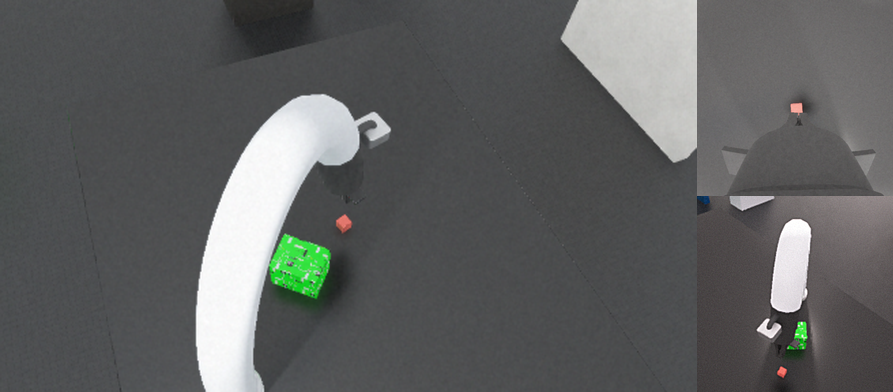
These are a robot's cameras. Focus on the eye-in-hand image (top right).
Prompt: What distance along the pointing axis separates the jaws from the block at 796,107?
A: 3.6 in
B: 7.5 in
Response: A

